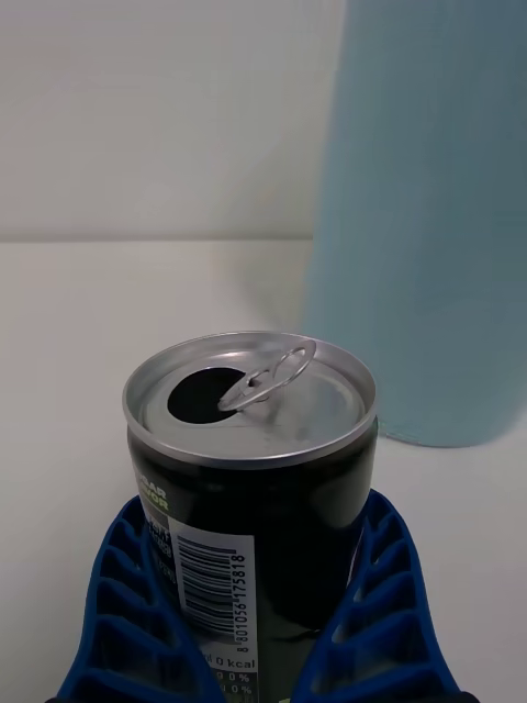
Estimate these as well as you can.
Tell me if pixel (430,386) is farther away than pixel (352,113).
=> yep
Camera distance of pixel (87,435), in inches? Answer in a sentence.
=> Looking through the camera, pixel (87,435) is about 9.1 inches away.
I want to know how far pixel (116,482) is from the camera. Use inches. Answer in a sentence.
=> The depth at pixel (116,482) is 8.2 inches.
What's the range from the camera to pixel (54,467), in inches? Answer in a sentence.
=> The distance from the camera to pixel (54,467) comes out to 8.4 inches.
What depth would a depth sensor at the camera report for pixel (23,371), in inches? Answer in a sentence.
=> Measured from the camera, pixel (23,371) is 10.6 inches away.
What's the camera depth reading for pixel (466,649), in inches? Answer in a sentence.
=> The estimated depth of pixel (466,649) from the camera is 6.2 inches.
